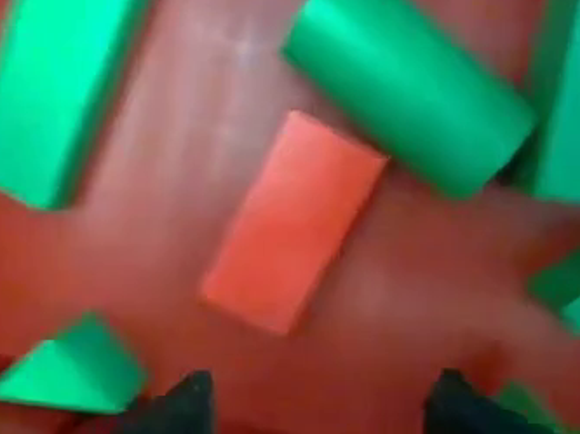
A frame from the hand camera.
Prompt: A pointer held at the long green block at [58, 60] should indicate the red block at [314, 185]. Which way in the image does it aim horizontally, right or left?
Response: right

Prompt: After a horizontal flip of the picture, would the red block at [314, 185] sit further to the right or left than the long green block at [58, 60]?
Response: left

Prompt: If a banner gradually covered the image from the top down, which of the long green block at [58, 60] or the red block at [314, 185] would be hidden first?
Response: the long green block

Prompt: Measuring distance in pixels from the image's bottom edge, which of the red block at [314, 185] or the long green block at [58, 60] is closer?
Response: the red block

